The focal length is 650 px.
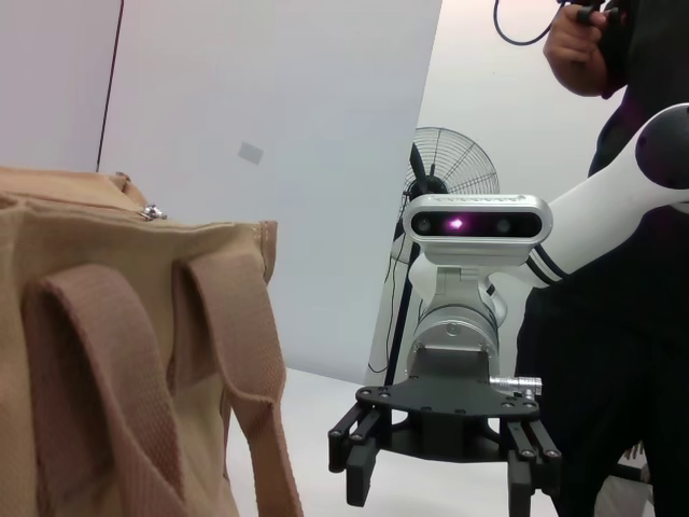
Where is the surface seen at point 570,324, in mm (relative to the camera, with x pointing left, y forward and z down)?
(-340, 965, 93)

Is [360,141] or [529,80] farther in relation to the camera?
[529,80]

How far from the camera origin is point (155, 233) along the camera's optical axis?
0.669 feet

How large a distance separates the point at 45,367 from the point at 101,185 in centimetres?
16.2

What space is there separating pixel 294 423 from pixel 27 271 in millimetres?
564

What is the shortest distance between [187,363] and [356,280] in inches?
26.05

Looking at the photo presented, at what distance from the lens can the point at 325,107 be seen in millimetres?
869

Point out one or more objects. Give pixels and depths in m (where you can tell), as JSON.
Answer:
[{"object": "standing fan", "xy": [451, 166], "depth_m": 1.904}, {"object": "bag", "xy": [107, 357], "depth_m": 0.154}, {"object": "person", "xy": [615, 65]}]

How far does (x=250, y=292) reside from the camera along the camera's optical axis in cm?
25.9

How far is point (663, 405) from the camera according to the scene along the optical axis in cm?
92.3

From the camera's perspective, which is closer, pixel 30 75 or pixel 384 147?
pixel 30 75

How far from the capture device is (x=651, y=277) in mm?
889

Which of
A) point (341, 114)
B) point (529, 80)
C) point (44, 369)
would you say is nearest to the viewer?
point (44, 369)

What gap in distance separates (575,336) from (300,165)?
470 mm

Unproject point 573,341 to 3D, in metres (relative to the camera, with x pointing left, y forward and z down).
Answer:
(-0.345, 0.966, 0.118)

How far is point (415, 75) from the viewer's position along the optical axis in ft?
2.794

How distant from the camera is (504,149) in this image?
196.0 cm

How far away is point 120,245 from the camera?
182 mm
